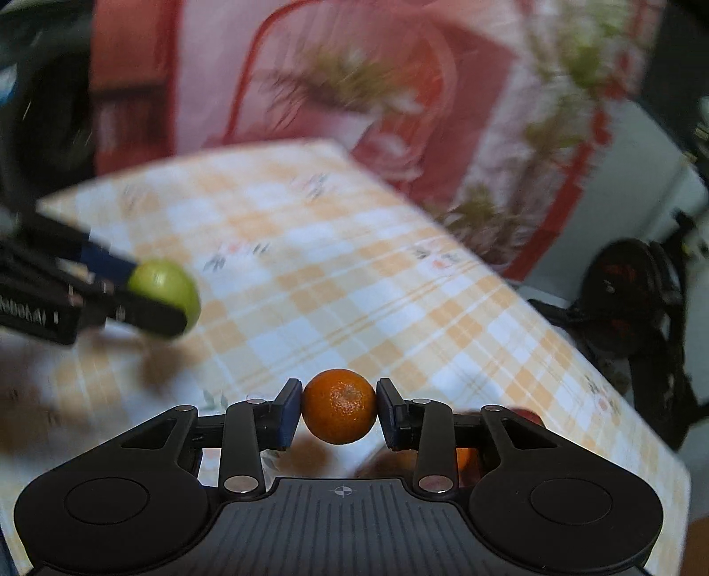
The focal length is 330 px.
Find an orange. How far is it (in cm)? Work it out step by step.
Position in the image: (338, 406)
Endpoints: (338, 368), (338, 444)
Span in the image = 444 − 368 = 76 px
True span ≈ 3.2 cm
Distance from the camera = focal length × true span ÷ span in the image = 330 × 3.2 ÷ 76 = 13.9 cm
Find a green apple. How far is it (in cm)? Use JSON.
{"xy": [163, 281], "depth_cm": 15.7}
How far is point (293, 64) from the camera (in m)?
0.47
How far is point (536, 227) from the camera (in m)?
0.78
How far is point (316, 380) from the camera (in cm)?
14.0
